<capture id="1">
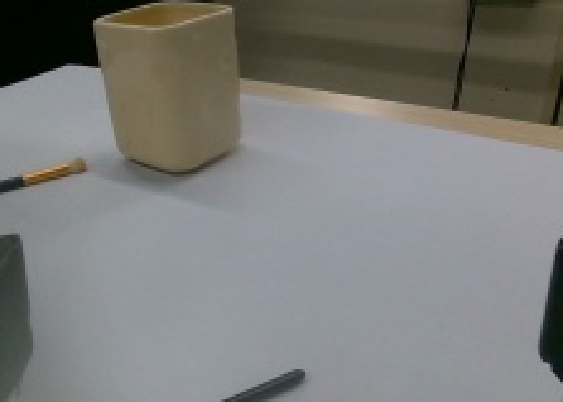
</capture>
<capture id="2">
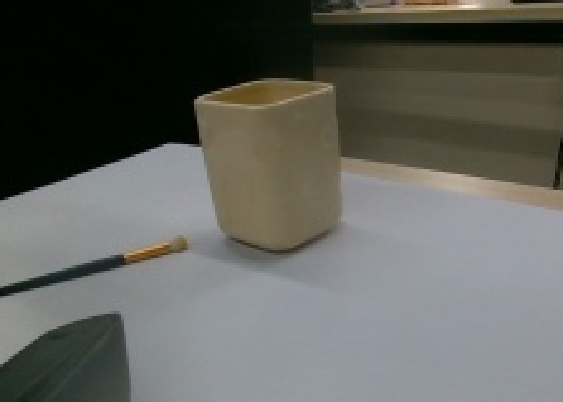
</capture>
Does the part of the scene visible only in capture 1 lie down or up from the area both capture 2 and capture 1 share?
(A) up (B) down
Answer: (B) down
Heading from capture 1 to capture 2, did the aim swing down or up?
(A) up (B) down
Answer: (A) up
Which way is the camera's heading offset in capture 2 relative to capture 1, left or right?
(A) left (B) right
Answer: (A) left
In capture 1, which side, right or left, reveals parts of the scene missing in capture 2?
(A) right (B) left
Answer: (A) right
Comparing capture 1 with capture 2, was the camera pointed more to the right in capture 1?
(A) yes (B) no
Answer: (A) yes
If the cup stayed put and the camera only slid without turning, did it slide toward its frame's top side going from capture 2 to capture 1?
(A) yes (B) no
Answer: (B) no
